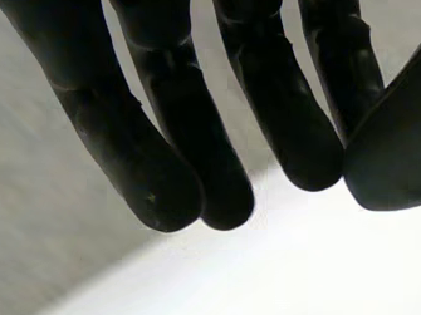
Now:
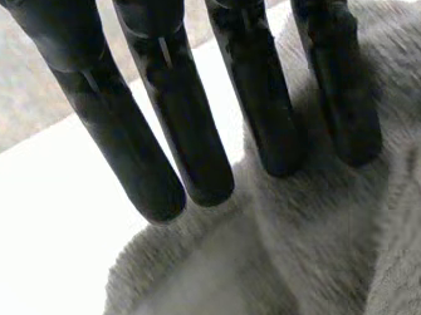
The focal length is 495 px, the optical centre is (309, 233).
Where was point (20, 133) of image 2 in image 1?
out of view
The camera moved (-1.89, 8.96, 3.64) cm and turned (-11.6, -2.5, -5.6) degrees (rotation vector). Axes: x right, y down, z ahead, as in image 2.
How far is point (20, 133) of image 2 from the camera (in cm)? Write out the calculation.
In image 1: out of view, so can't triangulate
Estimated depth ≈ 60.2 cm
